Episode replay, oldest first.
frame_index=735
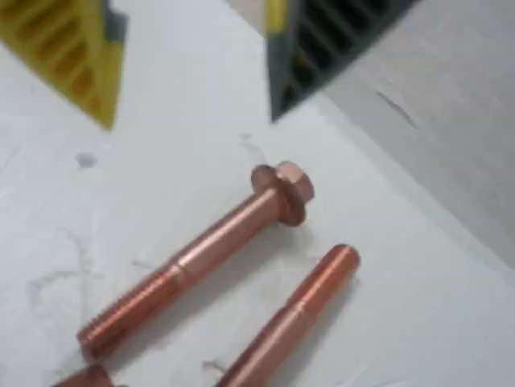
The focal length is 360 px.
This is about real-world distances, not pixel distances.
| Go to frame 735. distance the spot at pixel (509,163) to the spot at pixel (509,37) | 6 centimetres |
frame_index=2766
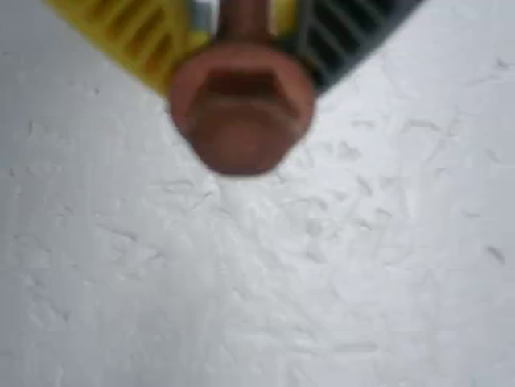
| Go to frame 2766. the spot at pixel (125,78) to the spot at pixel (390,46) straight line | 16 centimetres |
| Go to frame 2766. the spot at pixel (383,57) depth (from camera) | 21 centimetres |
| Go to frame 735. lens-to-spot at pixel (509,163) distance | 18 centimetres |
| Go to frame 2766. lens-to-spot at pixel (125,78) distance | 23 centimetres |
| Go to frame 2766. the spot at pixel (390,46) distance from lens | 21 centimetres |
